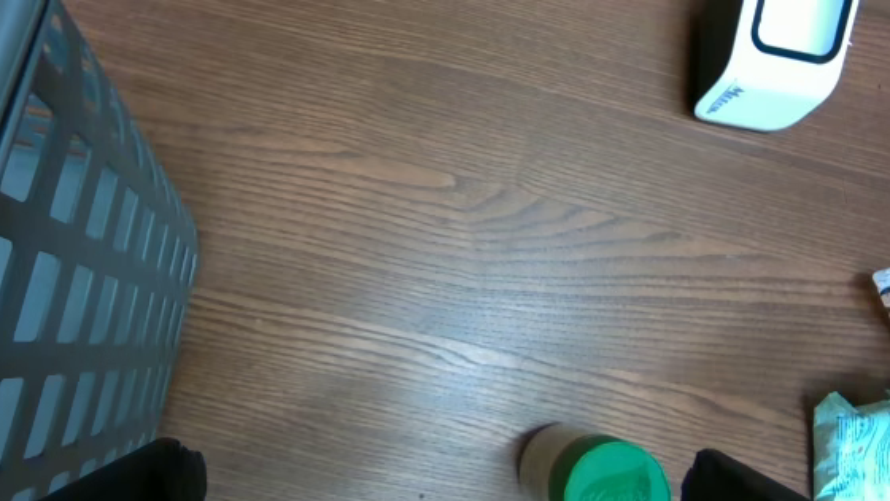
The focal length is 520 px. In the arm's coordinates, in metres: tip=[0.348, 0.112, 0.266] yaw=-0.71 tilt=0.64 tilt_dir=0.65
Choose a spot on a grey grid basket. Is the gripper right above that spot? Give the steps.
Grey grid basket: pixel (62, 256)
Spot straight below the gripper: (377, 399)
Error right in the image ~ -0.103 m
Error up in the image ~ 0.051 m
Image right, in the arm's axes = (cos(yaw), sin(yaw)) = (cos(-0.71), sin(-0.71)) = (0.758, -0.652)
Image up, in the arm's axes = (-sin(yaw), cos(yaw)) = (0.652, 0.758)
Move = error right * image right + error up * image up = -0.103 * (0.758, -0.652) + 0.051 * (0.652, 0.758) = (-0.045, 0.106) m
Target = tip + move = (0.348, 0.112) + (-0.045, 0.106) = (0.303, 0.218) m
Distance to move = sqrt((-0.045)**2 + 0.106**2) = 0.115 m
Lined up (within 0.02 m)? 0.115 >= 0.02, so no
